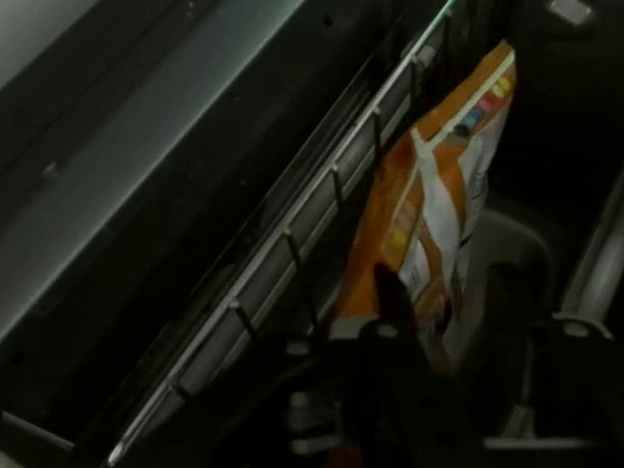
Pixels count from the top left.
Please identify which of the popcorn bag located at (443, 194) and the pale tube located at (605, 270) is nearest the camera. I'd say the popcorn bag.
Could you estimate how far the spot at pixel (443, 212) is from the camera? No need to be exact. Its depth is about 19 cm.
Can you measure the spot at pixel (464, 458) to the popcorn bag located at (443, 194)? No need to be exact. roughly 12 cm
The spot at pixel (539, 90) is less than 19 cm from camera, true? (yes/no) No
